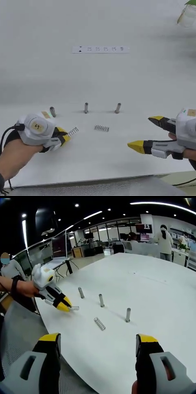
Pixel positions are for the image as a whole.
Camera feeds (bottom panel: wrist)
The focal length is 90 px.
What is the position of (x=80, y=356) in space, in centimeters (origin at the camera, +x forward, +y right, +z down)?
(19.9, -4.9, 17.3)

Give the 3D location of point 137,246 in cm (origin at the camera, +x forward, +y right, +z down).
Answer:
(107.5, 61.5, -76.8)

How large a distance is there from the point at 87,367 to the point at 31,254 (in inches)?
272.18

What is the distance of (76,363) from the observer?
18.3 centimetres

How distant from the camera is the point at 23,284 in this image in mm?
233

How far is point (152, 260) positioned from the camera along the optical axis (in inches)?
28.37

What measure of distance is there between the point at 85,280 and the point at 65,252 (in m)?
0.284

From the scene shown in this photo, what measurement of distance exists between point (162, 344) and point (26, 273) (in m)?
6.916

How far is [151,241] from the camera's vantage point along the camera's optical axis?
2256 mm

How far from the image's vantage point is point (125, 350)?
19.3cm

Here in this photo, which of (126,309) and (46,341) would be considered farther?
(126,309)

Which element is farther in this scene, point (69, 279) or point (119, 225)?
point (119, 225)

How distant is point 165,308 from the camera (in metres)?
0.265

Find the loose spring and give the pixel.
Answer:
[100, 323]

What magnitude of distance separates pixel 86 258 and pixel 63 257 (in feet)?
13.786

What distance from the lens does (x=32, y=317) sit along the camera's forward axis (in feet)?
1.019

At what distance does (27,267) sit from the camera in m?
4.329

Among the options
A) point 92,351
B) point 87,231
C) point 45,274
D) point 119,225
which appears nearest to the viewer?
point 92,351
